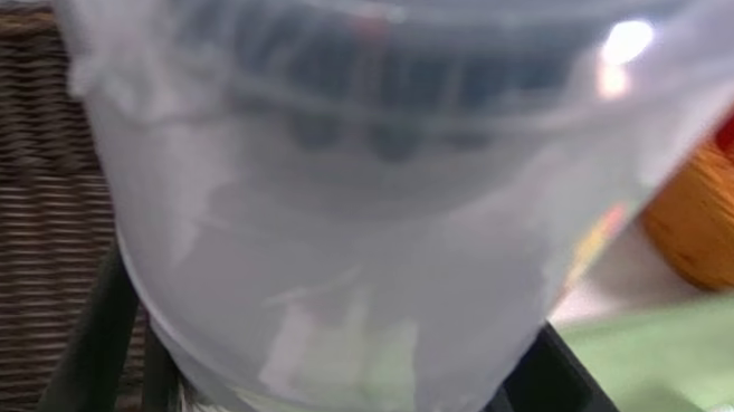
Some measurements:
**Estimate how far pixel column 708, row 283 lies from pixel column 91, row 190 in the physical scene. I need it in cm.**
35.0

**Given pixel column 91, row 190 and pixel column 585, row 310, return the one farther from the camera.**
pixel column 585, row 310

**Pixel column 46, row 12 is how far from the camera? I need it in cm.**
30.5

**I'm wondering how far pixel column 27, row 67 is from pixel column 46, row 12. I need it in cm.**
2.8

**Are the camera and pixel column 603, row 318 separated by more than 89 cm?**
No

